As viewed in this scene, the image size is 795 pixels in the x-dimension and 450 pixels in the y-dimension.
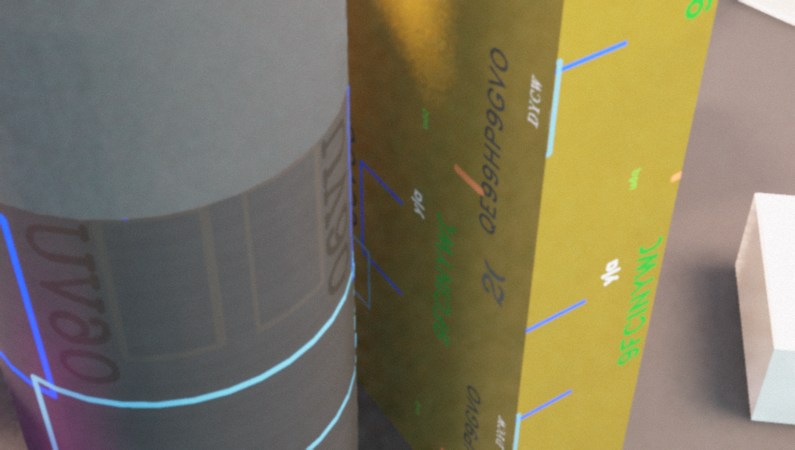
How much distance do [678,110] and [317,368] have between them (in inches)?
3.46

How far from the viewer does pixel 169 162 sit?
0.19 meters

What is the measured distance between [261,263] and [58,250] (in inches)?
1.35

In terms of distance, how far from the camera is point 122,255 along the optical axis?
204mm

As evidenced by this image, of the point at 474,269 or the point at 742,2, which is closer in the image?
the point at 474,269

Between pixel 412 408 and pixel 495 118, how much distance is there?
120 mm

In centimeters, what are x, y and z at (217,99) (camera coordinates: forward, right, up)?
(18.9, -2.7, 1.9)

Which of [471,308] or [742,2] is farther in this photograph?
[742,2]

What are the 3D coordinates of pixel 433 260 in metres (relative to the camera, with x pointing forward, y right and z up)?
(0.290, 0.008, -0.008)

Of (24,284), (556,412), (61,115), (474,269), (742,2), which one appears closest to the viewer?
(61,115)

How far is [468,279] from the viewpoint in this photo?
0.913 feet

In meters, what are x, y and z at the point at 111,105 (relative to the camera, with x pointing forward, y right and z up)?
(0.183, -0.042, 0.018)

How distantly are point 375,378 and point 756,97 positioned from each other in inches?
8.01

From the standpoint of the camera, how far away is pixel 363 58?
0.28 metres

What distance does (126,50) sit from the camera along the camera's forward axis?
17.7 centimetres

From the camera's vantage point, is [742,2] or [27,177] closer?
[27,177]

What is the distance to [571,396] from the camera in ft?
0.96

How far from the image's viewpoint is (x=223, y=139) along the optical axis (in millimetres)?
195

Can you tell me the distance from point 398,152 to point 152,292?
88 mm

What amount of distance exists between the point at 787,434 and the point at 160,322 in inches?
8.26

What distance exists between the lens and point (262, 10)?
7.28 inches

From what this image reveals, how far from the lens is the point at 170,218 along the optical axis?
20.1 cm

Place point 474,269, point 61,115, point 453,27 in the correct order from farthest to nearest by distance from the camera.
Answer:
point 474,269 → point 453,27 → point 61,115
